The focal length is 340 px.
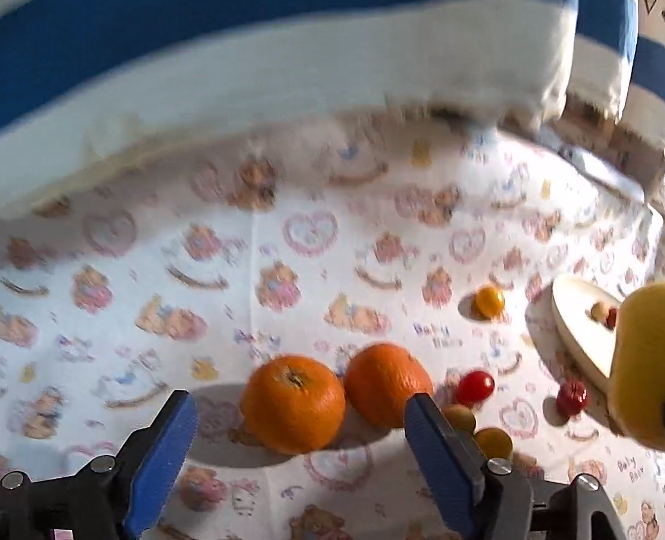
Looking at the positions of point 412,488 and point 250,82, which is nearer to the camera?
point 250,82

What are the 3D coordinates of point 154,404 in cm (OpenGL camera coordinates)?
(-9.8, -7.3, -15.9)

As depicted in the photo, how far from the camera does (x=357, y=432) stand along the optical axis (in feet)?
0.561

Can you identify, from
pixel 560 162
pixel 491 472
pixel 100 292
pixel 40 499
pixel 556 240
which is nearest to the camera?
pixel 40 499

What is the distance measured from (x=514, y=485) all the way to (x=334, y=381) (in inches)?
4.15

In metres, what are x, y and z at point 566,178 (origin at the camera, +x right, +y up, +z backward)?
(0.214, 0.088, -0.249)

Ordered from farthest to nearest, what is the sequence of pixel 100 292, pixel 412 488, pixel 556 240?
pixel 556 240
pixel 100 292
pixel 412 488

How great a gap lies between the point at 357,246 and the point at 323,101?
0.132 meters

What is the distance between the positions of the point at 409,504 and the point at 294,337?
0.422ft

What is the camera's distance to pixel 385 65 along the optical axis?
0.113 m

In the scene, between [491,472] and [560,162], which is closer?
[491,472]

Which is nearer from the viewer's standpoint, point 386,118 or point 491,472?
point 491,472

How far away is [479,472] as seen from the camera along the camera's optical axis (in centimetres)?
6.7

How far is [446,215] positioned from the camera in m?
0.244

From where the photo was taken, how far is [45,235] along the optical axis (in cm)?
16.1

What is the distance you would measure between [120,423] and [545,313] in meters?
0.373

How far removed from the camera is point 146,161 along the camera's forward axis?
0.114 m

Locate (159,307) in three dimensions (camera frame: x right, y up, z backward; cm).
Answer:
(-11.6, -2.4, -20.7)

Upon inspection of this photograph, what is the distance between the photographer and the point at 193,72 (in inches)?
4.10

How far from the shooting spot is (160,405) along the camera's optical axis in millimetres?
160

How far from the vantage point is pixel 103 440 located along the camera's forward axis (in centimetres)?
13.2

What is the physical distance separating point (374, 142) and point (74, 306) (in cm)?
22.5

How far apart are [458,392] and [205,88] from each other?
0.699 feet
